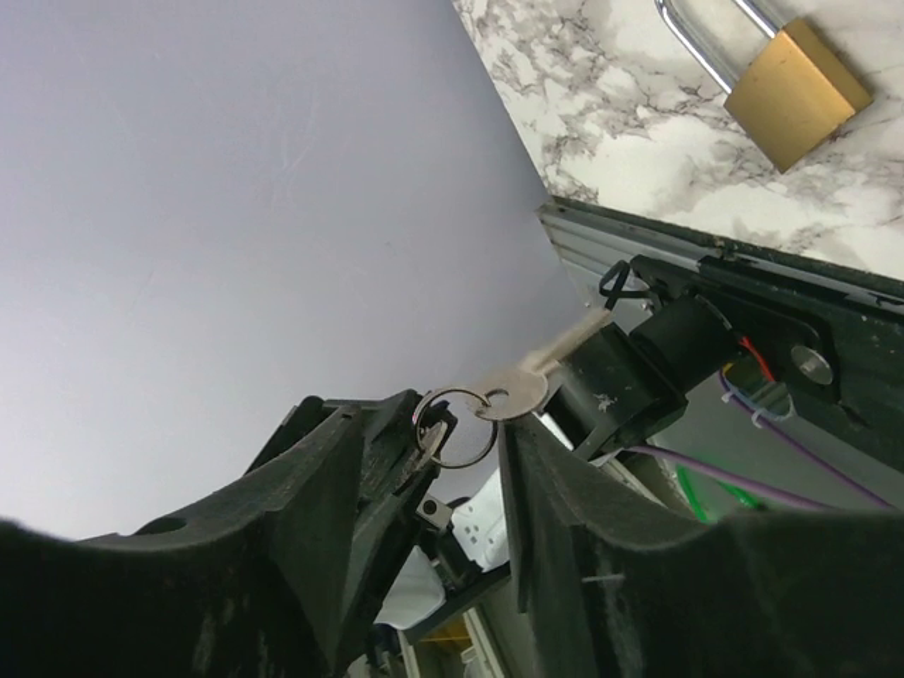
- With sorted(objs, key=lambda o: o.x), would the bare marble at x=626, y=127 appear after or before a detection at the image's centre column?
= after
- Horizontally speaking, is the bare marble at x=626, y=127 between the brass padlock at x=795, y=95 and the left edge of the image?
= yes
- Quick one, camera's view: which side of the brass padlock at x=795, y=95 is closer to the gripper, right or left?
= left
